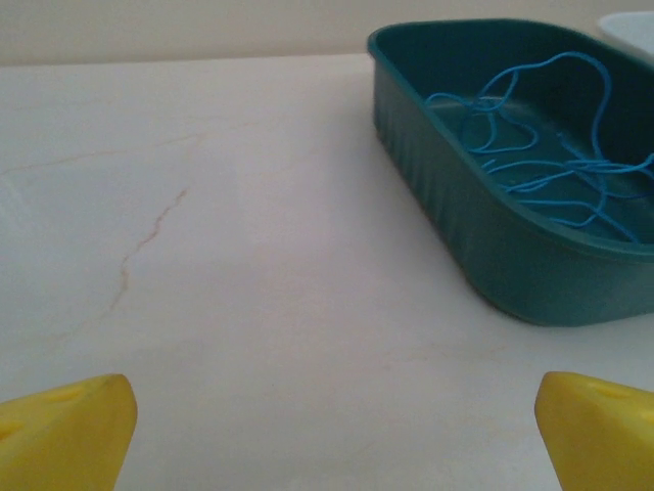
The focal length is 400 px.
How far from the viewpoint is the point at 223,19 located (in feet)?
1.291

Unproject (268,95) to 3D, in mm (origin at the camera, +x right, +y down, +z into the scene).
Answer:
(-52, -131, 351)

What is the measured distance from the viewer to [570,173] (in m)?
0.266

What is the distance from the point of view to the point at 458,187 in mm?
184

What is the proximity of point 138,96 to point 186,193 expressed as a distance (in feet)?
0.507

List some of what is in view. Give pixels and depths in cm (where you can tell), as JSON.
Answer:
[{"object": "teal tray", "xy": [481, 256], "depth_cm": 17.9}, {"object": "light blue cables", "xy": [543, 163]}]

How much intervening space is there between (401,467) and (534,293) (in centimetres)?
8.7

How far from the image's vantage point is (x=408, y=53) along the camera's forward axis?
0.306 m

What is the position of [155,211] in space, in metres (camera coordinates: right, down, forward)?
(-0.102, -0.020, 0.239)

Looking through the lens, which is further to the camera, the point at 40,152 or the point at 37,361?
the point at 40,152

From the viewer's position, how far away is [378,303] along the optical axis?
0.637 ft

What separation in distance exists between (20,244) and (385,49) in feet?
0.868

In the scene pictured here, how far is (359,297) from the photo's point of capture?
19.6 centimetres

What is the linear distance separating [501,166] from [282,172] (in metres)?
0.148

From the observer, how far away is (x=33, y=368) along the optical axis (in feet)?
0.546

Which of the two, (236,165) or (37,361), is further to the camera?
(236,165)

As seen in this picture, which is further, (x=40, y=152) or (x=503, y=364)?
(x=40, y=152)

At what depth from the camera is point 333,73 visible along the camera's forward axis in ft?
1.277
